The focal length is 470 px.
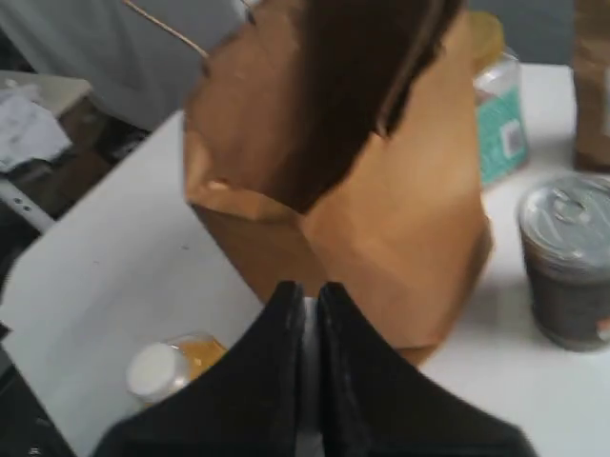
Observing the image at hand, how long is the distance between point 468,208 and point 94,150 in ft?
7.460

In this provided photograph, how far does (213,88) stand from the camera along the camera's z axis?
354 mm

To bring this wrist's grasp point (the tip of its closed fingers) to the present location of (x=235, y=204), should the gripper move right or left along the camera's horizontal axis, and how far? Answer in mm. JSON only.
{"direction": "left", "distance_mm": 42}

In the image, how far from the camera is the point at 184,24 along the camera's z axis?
120.8cm

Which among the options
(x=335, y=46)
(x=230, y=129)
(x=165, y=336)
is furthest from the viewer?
(x=165, y=336)

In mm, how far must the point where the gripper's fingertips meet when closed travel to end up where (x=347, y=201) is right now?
130

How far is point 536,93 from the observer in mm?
589

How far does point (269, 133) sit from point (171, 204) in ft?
1.137

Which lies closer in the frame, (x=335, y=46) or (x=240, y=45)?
(x=240, y=45)

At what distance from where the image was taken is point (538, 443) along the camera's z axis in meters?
0.347

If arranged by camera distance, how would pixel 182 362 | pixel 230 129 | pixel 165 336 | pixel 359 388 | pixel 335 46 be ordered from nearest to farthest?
pixel 359 388 < pixel 182 362 < pixel 230 129 < pixel 335 46 < pixel 165 336

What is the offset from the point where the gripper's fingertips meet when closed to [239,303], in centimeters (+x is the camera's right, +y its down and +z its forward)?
(-7.6, 7.4, 42.1)

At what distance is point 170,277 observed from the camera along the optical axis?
61.4cm

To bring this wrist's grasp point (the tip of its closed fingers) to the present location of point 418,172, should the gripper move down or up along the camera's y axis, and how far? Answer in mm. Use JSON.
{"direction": "up", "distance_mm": 56}

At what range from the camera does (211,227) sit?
310mm

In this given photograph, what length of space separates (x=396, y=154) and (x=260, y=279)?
0.144 meters

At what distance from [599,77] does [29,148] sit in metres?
1.156

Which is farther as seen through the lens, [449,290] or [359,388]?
[449,290]

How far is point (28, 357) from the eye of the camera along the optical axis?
2.023 ft

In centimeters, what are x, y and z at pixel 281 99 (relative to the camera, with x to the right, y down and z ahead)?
(-2.1, -10.0, 42.7)

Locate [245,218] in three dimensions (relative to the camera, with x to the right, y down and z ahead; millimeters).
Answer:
(-33, 5, 264)

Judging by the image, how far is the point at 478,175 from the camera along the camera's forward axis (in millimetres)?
356

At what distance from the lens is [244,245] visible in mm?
300

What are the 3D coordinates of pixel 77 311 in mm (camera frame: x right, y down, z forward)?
(-305, 138, 639)

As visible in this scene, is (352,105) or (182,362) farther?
(352,105)

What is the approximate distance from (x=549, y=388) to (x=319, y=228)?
0.840 ft

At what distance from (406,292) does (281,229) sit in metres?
0.124
